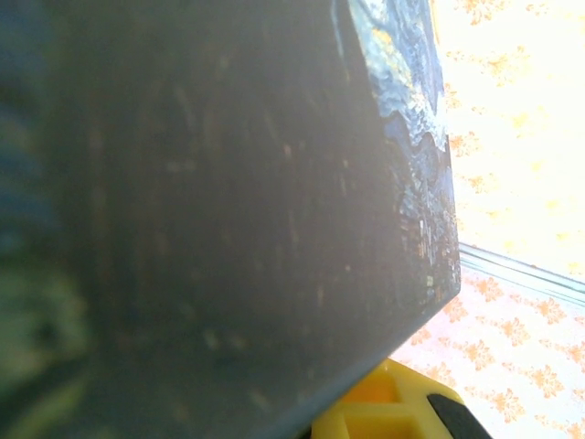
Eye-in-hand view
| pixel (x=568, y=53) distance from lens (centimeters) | 41.8 |
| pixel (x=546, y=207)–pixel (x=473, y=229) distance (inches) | 5.6 |
